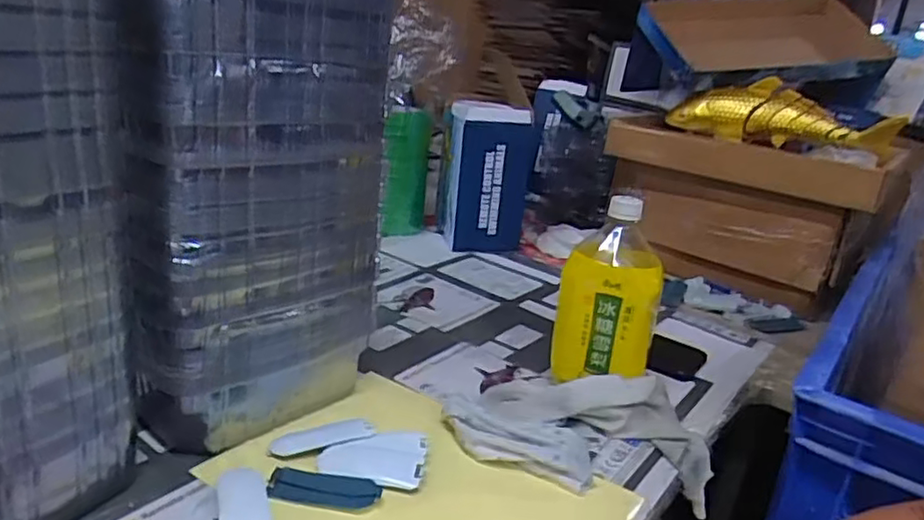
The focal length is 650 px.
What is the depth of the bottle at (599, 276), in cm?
65.8
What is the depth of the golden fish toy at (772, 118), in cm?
94.9
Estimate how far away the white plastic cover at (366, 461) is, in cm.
52.7
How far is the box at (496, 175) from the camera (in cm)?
101.2
